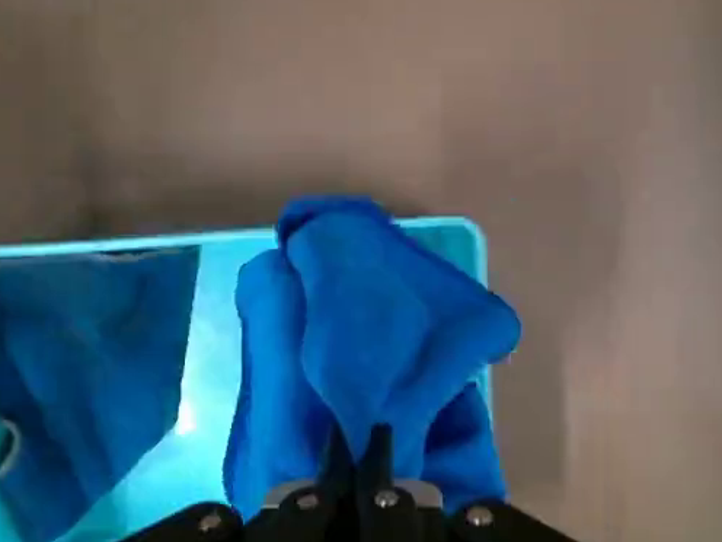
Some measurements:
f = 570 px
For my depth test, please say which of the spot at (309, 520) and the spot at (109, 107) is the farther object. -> The spot at (109, 107).
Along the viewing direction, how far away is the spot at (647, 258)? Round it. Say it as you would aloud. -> Thirty-seven centimetres.
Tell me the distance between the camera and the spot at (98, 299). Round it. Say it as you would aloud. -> Thirty-seven centimetres.
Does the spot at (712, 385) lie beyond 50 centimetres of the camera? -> Nope.
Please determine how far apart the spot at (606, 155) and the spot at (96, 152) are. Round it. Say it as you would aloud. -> Thirty-four centimetres.
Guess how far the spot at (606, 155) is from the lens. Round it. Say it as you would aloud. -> Thirty-six centimetres.
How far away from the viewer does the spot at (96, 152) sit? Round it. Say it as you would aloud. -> Thirty-nine centimetres.
